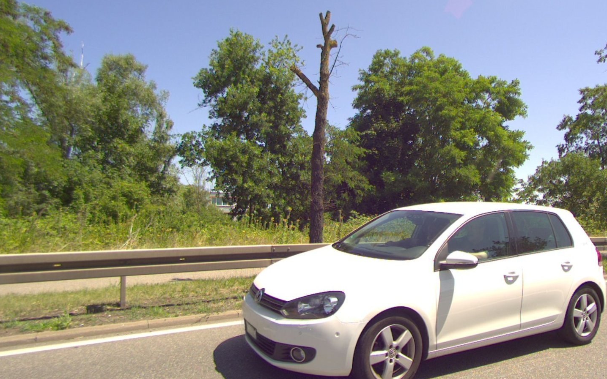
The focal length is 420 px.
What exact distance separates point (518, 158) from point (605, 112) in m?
19.6

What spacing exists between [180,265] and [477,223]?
12.3 feet

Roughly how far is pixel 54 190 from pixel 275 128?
10.4 m

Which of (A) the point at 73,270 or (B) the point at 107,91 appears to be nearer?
(A) the point at 73,270

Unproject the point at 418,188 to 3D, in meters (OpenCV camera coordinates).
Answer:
(6.35, -0.04, 22.48)

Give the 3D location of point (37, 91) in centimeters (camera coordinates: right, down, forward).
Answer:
(-1238, -441, 2100)

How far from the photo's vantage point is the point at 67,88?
23.7 m

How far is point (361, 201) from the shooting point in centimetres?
2329

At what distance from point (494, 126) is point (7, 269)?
73.1ft

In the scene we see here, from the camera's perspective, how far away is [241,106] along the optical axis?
20.2 m

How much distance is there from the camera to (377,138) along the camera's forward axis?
24959mm

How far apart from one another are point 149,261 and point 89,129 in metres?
18.3

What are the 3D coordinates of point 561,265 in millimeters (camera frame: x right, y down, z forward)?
(2643, 746, 4022)

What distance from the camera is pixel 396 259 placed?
12.8 ft

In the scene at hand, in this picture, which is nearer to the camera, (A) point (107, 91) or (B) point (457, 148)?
(B) point (457, 148)

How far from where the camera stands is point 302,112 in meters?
21.0

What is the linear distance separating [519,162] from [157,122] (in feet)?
75.6

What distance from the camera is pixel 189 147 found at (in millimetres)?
18740

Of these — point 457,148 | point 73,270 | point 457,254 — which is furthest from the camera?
point 457,148

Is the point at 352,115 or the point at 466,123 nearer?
the point at 466,123

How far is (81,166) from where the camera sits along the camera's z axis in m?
19.5

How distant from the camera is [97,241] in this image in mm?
10690

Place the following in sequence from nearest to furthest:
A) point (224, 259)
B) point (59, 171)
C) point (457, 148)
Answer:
point (224, 259) < point (59, 171) < point (457, 148)
